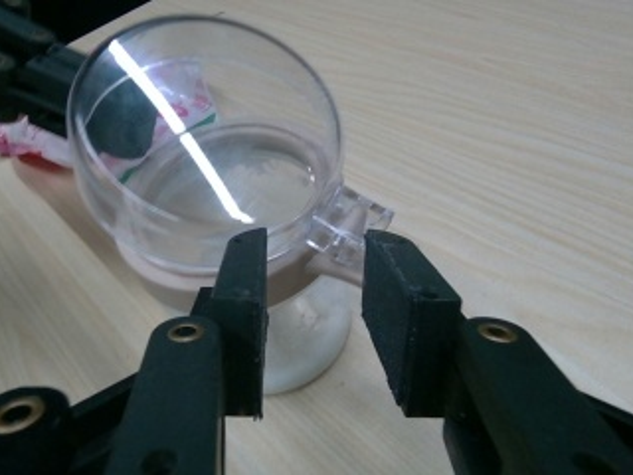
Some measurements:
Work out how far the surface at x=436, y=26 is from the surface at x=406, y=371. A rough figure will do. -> 0.38 m
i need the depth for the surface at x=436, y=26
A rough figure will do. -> 0.38 m
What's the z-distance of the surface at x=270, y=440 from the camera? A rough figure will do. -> 0.18 m
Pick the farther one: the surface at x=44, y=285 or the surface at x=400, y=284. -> the surface at x=44, y=285
